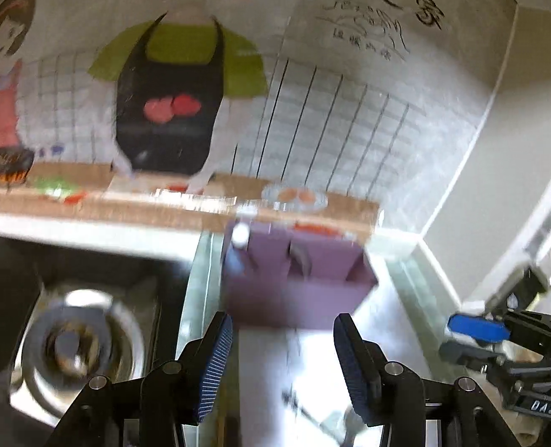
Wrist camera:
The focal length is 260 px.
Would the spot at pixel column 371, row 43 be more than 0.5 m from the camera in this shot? no
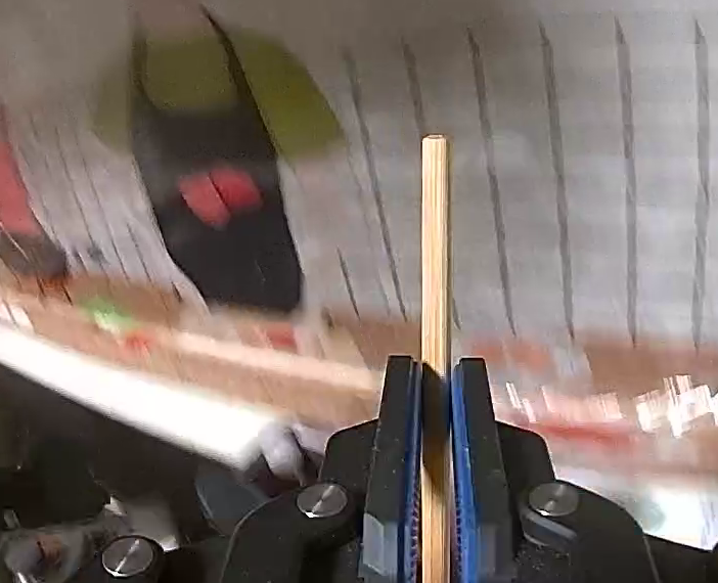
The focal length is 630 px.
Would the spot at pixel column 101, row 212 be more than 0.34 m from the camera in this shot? yes
